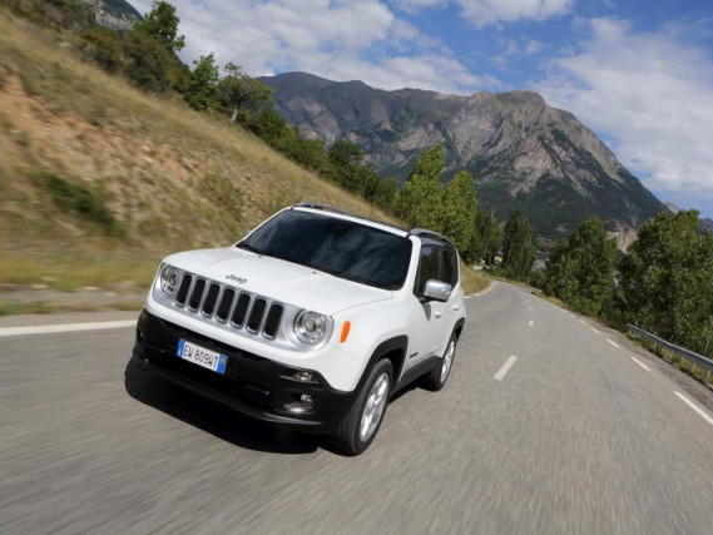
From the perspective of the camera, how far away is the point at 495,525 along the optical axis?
3521 millimetres

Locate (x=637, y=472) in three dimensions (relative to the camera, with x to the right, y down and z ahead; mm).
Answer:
(2543, 1863, 5144)

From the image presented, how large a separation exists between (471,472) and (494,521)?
29.4 inches

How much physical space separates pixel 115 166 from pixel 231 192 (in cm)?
434

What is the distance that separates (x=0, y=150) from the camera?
943 cm

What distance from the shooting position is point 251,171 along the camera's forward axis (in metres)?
19.6

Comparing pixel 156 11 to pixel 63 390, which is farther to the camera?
pixel 156 11

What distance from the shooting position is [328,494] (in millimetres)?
3481

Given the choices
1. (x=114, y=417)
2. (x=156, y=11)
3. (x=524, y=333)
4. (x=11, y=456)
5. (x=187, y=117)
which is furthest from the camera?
(x=156, y=11)

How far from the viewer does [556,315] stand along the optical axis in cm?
2936

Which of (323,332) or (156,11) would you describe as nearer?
(323,332)

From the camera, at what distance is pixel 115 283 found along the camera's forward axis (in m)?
8.26

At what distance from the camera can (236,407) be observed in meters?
3.56

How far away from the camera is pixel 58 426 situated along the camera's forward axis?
3505mm

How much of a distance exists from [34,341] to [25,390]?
3.70 ft

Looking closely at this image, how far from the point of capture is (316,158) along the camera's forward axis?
59209 millimetres

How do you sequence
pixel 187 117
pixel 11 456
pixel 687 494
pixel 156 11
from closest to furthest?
pixel 11 456, pixel 687 494, pixel 187 117, pixel 156 11

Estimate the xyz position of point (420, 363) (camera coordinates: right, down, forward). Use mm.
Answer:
(606, 917, 5374)

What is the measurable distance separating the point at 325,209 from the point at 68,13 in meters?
27.9

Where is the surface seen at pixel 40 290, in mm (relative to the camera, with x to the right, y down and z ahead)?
(-3869, 276, 6875)

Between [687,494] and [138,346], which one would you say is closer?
[138,346]

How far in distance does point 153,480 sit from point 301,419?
3.06 feet

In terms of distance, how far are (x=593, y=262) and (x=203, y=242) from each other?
7021 cm
